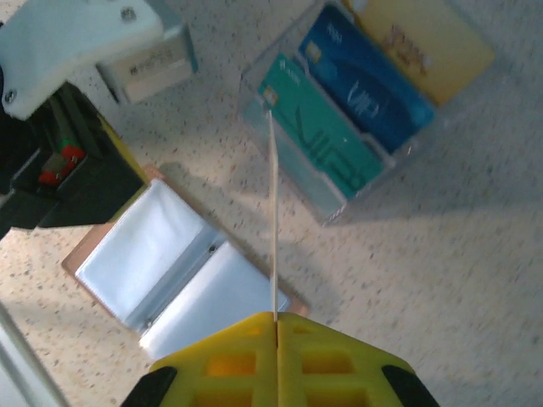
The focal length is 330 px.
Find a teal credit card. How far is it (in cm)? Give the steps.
Pixel: (331, 144)
Endpoints: (267, 73), (365, 183)
Size in pixels = √((365 − 267)² + (183 − 73)²) = 147 px
Real size ≈ 9.1 cm
Distance from the camera = focal length × real size ÷ size in pixels = 330 × 9.1 ÷ 147 = 20.4 cm
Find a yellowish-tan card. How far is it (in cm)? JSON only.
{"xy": [434, 47], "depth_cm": 17.2}
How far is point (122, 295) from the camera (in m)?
0.237
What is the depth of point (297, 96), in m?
0.201
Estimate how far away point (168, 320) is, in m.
0.232
